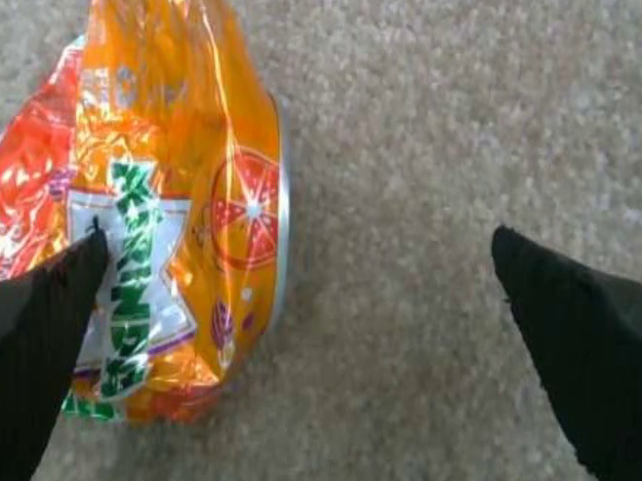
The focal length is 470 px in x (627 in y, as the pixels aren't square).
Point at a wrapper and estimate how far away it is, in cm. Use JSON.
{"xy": [177, 189], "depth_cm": 11.2}
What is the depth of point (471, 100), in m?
0.15
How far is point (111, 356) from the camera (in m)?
0.11
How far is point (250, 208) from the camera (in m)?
0.11
